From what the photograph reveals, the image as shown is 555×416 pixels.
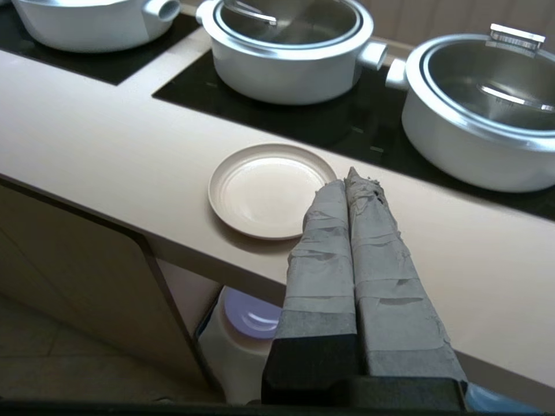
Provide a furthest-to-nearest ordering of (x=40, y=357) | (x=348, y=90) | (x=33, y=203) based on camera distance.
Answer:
(x=40, y=357) > (x=348, y=90) > (x=33, y=203)

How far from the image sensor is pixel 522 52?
63.9 centimetres

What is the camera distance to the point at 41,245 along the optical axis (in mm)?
780

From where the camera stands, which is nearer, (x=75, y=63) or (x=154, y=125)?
(x=154, y=125)

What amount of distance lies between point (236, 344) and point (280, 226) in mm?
428

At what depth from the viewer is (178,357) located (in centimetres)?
100.4

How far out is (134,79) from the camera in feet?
2.57

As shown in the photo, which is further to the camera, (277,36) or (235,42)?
(277,36)

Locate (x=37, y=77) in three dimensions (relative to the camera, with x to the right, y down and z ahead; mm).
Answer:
(-476, -262, 790)

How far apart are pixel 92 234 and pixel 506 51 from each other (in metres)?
0.79

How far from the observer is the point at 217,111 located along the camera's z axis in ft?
2.33

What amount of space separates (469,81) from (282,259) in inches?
19.89

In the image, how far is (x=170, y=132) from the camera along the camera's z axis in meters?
0.68

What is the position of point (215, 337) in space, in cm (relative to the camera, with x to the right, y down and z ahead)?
(-13.9, 29.9, 87.1)

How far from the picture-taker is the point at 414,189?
579mm

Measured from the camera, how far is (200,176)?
23.77 inches

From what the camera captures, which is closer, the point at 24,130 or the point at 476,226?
the point at 476,226

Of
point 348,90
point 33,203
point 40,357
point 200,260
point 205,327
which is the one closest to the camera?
point 200,260

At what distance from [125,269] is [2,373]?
3.374ft

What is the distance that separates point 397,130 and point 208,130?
0.34 meters

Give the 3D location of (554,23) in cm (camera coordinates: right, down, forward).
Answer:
(57.1, -38.2, 70.2)

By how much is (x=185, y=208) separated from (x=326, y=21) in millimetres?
514

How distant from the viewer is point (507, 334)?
42.4 centimetres
